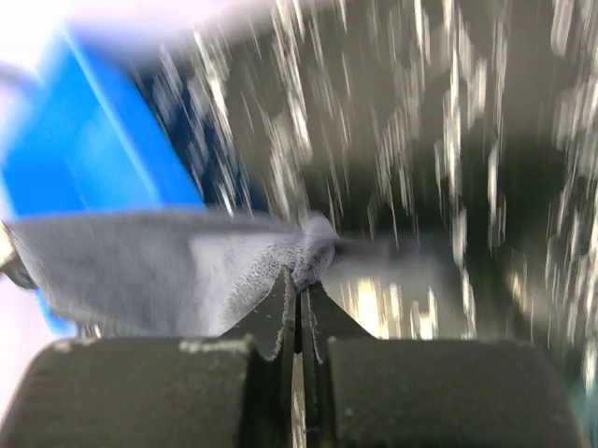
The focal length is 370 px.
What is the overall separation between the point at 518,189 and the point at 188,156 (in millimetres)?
477

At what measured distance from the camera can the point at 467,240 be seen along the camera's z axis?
1.276ft

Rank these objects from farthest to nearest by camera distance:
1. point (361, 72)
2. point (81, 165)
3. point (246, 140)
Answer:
point (81, 165)
point (246, 140)
point (361, 72)

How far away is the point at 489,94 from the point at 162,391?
1.450 ft

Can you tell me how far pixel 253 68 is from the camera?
1.796 ft

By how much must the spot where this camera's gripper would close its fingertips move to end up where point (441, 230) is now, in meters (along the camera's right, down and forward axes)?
(0.155, -0.017, 0.253)

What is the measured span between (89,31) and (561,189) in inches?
26.45

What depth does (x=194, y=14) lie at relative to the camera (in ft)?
1.733

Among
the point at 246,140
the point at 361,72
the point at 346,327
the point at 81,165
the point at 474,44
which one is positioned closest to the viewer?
the point at 346,327

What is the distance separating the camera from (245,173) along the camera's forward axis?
543 mm

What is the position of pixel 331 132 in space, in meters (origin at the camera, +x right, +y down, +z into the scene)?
(0.037, -0.125, 0.477)

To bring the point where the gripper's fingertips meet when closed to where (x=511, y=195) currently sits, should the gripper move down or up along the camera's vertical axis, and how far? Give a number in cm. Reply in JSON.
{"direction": "up", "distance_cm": 5.3}

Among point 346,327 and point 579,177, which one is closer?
point 346,327

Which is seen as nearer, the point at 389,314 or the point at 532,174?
the point at 532,174

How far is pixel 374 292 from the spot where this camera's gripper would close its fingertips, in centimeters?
30.1

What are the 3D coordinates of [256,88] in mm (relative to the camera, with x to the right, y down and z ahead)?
(-69, -208, 542)

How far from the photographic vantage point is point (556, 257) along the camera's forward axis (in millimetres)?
349

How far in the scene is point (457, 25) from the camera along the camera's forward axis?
16.00 inches

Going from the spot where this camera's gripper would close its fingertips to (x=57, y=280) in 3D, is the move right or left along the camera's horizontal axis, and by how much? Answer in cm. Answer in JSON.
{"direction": "left", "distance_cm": 16.5}

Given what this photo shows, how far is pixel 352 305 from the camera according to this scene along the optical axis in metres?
0.445

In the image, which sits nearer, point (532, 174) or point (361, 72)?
point (532, 174)

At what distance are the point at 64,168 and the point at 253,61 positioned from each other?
18.95 inches

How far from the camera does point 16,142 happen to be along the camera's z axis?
651 millimetres

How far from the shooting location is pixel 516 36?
0.377m

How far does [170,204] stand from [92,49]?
32.8 centimetres

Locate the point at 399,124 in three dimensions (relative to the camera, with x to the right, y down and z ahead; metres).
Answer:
(0.115, -0.123, 0.433)

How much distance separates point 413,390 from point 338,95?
19.02 inches
